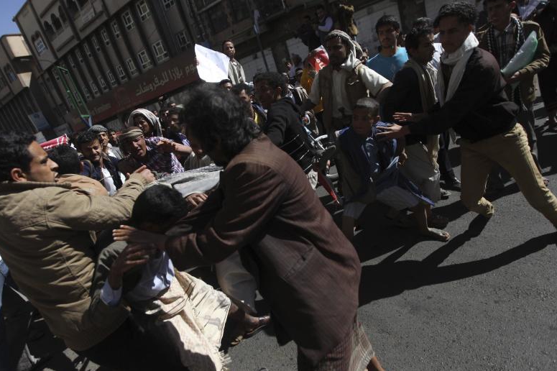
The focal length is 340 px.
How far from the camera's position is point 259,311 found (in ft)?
10.1

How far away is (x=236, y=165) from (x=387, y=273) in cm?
225

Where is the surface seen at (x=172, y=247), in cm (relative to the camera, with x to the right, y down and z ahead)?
(-42, 25, 134)

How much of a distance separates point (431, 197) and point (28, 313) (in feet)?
12.4

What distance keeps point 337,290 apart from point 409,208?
220cm

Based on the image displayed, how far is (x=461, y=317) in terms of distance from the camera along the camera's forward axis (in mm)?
2366

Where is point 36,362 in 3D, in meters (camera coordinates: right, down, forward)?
(-2.41, 1.76, 3.23)

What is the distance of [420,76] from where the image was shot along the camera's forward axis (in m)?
3.22

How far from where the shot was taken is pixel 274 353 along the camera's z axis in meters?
2.58

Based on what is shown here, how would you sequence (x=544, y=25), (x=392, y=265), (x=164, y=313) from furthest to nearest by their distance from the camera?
(x=544, y=25) → (x=392, y=265) → (x=164, y=313)

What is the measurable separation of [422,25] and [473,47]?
0.85 m

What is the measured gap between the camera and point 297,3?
17.8m

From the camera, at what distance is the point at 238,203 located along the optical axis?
4.22 ft

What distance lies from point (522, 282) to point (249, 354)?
2080mm

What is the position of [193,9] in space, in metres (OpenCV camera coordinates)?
(-5.26, -10.83, 21.16)

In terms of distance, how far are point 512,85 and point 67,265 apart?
420 centimetres

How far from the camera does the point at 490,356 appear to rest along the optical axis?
205 cm

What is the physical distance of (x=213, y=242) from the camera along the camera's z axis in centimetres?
129

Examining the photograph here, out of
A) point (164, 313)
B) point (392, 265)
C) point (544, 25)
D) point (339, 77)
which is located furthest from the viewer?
point (544, 25)

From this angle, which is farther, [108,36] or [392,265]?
[108,36]

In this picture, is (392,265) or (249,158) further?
(392,265)

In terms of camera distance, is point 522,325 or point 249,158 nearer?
point 249,158

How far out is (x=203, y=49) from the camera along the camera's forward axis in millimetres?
4801
